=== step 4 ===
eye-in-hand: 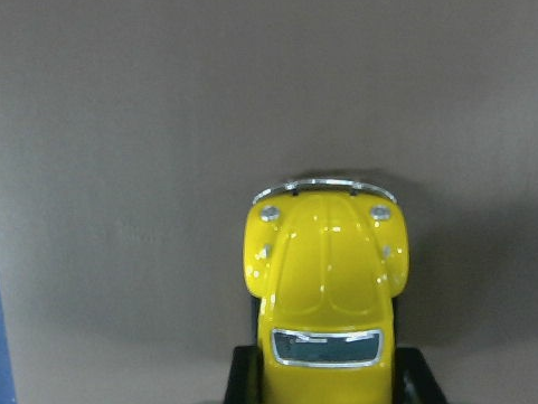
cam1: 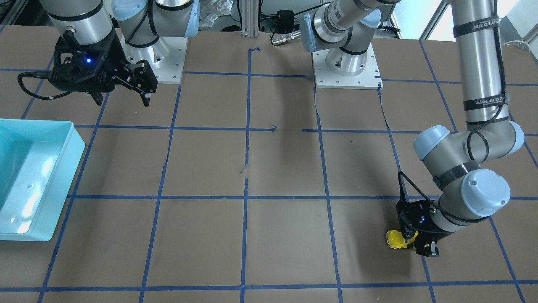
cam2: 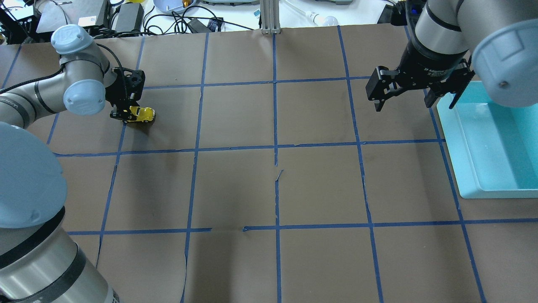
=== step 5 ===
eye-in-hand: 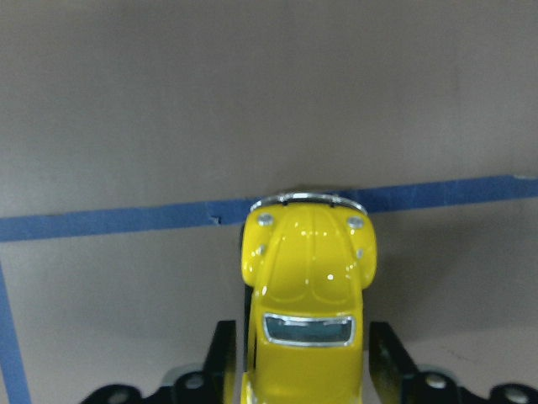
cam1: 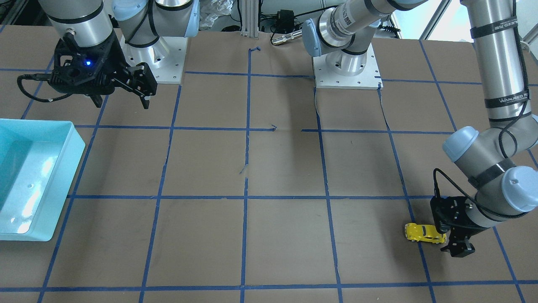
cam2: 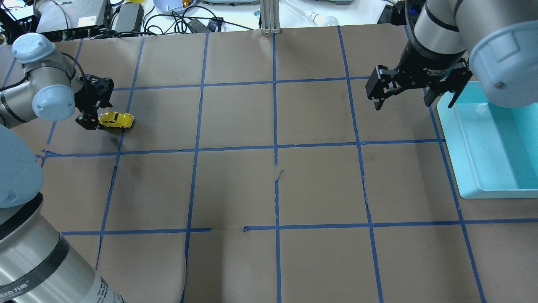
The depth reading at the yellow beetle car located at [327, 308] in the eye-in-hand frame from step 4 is 140 mm.
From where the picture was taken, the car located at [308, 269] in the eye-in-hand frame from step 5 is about 140 mm away.
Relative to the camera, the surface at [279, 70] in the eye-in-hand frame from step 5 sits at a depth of 152 mm.
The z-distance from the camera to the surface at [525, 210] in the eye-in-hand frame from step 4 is 161 mm.
